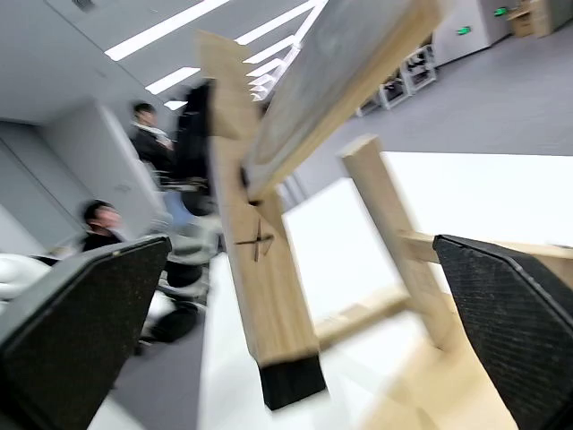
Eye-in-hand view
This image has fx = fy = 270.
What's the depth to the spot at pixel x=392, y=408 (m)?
The depth is 0.251 meters.
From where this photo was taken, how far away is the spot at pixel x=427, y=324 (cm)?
I'd estimate 26.7 centimeters.
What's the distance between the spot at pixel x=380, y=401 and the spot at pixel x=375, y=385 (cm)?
About 1.8 centimeters.
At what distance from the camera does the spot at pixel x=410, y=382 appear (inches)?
Maybe 10.3 inches.
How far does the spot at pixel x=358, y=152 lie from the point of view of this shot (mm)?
Estimated at 235 millimeters.
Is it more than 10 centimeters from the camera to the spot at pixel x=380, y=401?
Yep.
